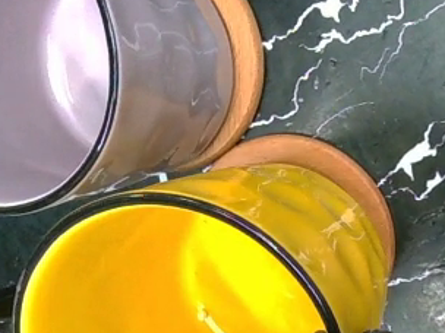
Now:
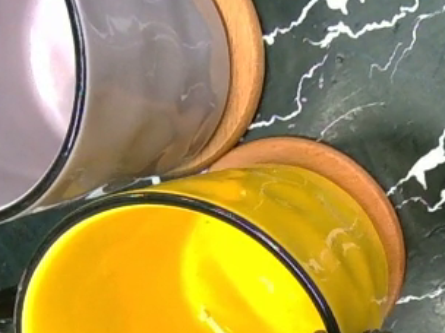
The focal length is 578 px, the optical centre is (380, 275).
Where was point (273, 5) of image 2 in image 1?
[271, 14]
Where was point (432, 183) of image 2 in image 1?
[418, 174]
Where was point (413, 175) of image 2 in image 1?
[401, 168]
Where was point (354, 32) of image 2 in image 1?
[346, 38]
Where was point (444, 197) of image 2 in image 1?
[429, 187]
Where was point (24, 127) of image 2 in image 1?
[43, 128]
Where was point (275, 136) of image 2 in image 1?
[275, 134]
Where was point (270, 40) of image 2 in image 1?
[268, 46]
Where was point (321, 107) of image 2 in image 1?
[316, 106]
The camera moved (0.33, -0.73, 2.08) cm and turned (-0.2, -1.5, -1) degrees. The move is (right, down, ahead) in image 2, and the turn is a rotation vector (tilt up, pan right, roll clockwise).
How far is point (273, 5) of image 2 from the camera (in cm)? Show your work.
Same point in image 1: (271, 14)
Lens distortion: small
Without the rotation = (271, 14) rotated by (0.2, 1.5, 1) degrees = (291, 11)
Parallax in x = 291 - 273 = 18 px
Pixels from centre = 291 - 380 = -89 px
Depth = (focal length * move right - pixels from centre * move ahead) / parallax = (578 * 0.33 - (-89) * 2.08) / 18 = (190.74 - (-185.12)) / 18 = 375.86 / 18 = 20.9 cm
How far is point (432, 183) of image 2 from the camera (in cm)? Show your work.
Same point in image 1: (418, 174)
Lens distortion: small
Without the rotation = (418, 174) rotated by (0.2, 1.5, 1) degrees = (435, 173)
Parallax in y = 173 - 183 = -10 px
Pixels from centre = 173 - 275 = -102 px
Depth = (focal length * move down - pixels from centre * move ahead) / parallax = (578 * (-0.73) - (-102) * 2.08) / (-10) = (-421.94 - (-212.16)) / (-10) = -209.78 / (-10) = 21.0 cm
